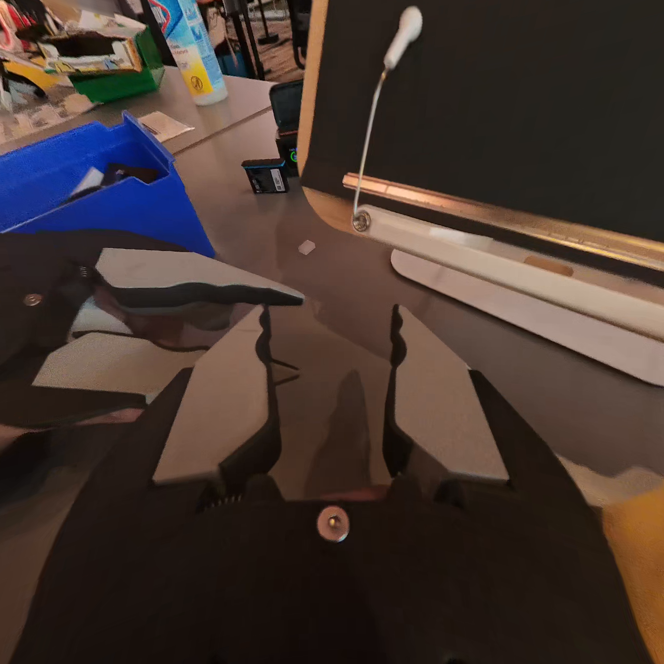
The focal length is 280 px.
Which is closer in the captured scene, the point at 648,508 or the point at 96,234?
the point at 648,508

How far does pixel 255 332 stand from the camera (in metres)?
0.11

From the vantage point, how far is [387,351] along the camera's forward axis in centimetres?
21.6

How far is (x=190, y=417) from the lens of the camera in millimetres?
74

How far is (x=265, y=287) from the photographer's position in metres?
0.15

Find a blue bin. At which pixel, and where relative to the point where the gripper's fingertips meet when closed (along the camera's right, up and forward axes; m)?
[107, 201], offset (-0.177, 0.088, 0.067)

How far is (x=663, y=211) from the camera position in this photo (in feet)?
0.35

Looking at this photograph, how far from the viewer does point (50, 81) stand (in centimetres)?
104.1

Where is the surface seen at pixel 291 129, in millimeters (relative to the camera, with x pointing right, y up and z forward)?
(-53, 263, 362)

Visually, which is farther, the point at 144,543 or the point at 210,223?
the point at 210,223

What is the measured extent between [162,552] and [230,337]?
0.07 metres

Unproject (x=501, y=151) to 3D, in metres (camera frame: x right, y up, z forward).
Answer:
(0.078, 0.083, 0.128)

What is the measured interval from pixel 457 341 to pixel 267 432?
18.1 cm

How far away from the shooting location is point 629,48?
100mm

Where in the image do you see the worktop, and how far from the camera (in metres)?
[244, 219], 0.354 metres

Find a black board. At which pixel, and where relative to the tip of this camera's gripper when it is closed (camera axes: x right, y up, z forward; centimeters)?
(503,89), offset (7.5, 9.1, -3.1)

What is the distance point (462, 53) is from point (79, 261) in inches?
7.98

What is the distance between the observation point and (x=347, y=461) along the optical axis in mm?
175

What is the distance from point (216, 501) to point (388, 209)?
163 millimetres

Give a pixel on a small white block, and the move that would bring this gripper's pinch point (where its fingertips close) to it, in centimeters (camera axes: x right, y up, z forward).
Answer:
(306,247), offset (-2.7, 7.6, 14.4)

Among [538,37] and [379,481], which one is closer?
[538,37]
